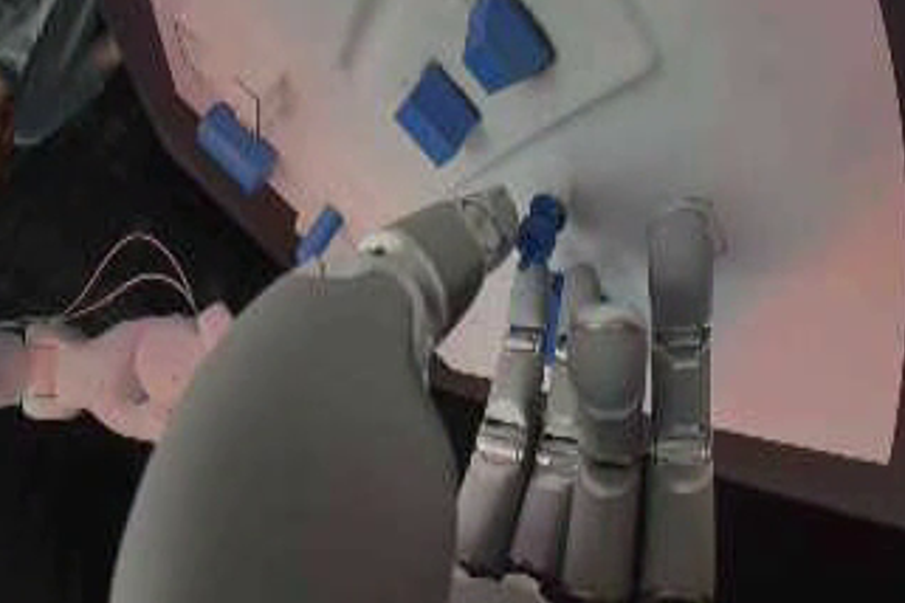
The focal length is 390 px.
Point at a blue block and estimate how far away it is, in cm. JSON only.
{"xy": [506, 43], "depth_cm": 7.7}
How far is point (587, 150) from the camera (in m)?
0.104
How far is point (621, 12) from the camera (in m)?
0.065
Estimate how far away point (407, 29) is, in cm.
10.7
